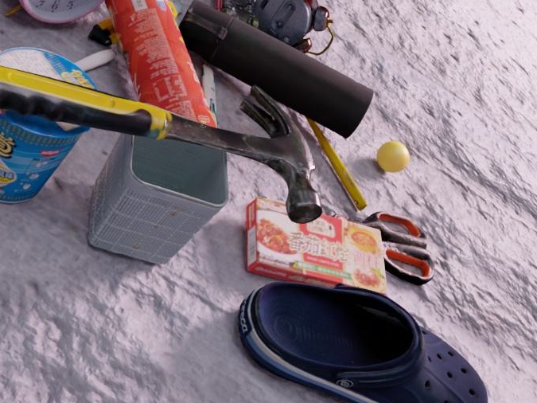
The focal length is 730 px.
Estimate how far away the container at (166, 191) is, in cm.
64.2
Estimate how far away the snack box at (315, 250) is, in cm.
74.7
